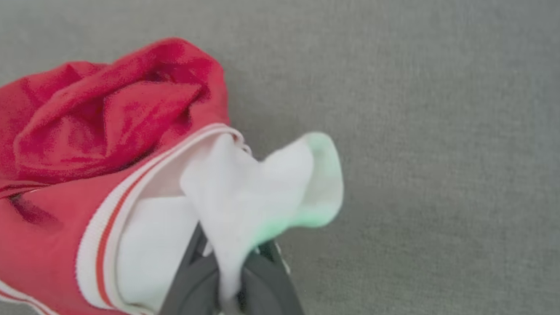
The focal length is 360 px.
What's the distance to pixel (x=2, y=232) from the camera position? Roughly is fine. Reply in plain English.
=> Around 0.15 metres.
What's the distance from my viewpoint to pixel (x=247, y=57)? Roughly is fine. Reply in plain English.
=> The depth is 0.29 metres.
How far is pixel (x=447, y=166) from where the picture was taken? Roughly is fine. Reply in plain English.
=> Its depth is about 0.24 metres.
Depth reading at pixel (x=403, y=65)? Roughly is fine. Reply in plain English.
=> 0.27 metres, roughly.
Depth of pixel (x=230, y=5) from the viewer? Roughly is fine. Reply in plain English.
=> It's about 0.31 metres away.
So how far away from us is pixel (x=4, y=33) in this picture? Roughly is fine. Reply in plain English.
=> I'd estimate 0.35 metres.
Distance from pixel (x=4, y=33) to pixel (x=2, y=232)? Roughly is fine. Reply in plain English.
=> roughly 0.32 metres
